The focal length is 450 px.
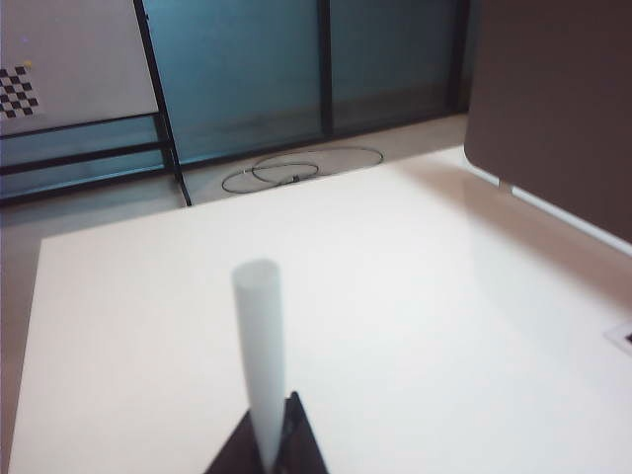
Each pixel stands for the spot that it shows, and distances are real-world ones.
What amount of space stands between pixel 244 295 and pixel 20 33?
7.104 feet

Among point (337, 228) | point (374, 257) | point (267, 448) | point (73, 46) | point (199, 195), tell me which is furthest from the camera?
point (199, 195)

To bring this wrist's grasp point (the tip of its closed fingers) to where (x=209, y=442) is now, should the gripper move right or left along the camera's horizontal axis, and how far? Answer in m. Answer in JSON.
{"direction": "left", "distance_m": 0.085}

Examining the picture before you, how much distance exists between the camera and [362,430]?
383mm

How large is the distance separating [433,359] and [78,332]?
1.264ft

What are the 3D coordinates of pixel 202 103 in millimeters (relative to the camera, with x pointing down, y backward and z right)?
(-727, -2474, -652)

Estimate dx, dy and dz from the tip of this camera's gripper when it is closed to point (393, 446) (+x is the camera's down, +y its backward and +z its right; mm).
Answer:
(136, -273, 68)

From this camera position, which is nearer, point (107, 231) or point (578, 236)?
point (578, 236)

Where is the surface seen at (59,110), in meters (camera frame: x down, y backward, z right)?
(-0.532, -1.914, -1.111)

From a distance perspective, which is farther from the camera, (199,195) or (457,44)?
(457,44)

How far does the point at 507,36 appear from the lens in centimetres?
64.5

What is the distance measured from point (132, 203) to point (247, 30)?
3.600 ft

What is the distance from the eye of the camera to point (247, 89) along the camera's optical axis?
255.3cm

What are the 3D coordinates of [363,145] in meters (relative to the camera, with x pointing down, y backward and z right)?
(-0.567, -2.828, 0.266)

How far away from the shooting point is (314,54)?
2638mm

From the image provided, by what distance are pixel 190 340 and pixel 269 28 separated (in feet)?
7.653

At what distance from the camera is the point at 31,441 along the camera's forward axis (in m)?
0.386

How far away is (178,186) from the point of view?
7.851 ft

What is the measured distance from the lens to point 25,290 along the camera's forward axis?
1.666m

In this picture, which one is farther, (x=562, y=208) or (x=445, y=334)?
(x=562, y=208)

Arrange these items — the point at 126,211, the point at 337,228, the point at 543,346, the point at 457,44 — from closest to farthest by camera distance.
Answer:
the point at 543,346 < the point at 337,228 < the point at 126,211 < the point at 457,44

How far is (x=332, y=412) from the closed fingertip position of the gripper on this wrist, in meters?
0.326

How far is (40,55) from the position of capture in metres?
1.790

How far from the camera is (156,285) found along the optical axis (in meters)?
0.571

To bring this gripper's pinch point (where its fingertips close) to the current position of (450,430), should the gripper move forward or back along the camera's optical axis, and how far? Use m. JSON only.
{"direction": "forward", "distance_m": 0.284}

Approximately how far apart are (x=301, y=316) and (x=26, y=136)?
81.73 inches

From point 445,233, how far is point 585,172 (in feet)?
0.637
